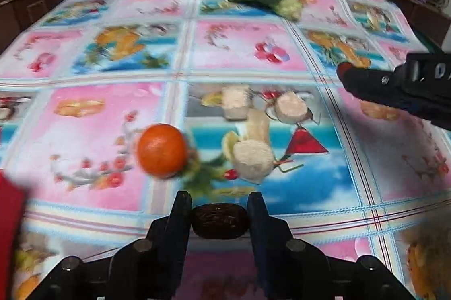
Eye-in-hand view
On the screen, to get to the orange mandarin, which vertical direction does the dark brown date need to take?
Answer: up
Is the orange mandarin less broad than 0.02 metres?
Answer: no
